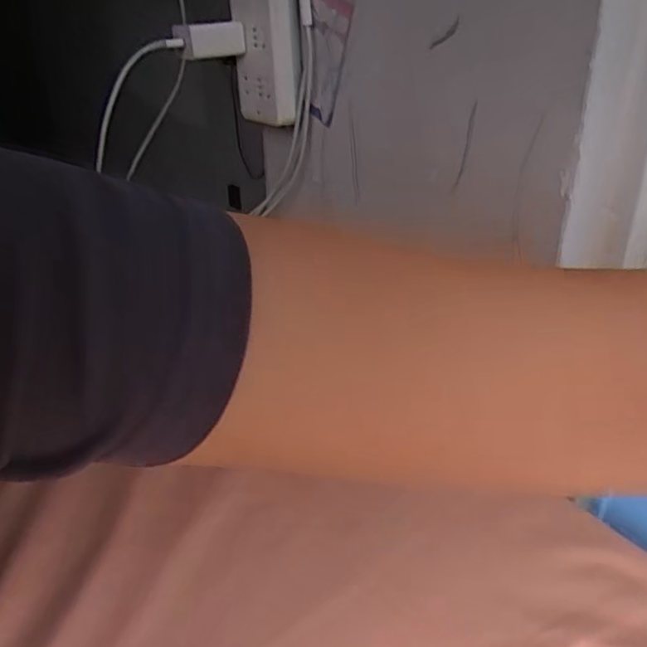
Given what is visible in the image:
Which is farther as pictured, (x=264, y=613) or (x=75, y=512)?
(x=75, y=512)

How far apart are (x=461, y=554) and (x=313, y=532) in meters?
0.105

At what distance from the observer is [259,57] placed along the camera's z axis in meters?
0.539

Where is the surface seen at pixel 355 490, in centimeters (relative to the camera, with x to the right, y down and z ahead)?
(2.4, 12.8, 47.4)

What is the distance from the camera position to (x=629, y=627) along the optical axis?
1.214ft

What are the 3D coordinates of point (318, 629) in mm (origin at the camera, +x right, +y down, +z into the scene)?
(-3, 188, 380)

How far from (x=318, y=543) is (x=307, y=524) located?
0.020 meters

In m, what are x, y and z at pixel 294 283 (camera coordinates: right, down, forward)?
(-0.008, -0.012, 0.180)

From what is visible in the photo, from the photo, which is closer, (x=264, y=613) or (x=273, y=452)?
(x=273, y=452)

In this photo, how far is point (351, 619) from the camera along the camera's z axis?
15.22 inches

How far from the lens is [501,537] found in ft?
1.407

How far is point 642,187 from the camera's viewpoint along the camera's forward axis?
15.31 inches

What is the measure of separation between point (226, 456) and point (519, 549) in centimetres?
30.3

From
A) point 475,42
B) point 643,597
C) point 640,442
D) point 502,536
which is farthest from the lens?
point 475,42

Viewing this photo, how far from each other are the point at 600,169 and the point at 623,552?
0.253 meters

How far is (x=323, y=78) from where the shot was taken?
52.3 centimetres

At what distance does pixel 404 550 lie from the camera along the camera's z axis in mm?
431

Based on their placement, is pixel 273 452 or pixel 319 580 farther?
pixel 319 580

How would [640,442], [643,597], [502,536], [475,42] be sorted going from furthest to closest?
1. [475,42]
2. [502,536]
3. [643,597]
4. [640,442]

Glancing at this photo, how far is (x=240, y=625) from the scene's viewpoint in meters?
0.380

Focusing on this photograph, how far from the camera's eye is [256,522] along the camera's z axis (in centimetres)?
45.1

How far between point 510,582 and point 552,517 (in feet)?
0.205
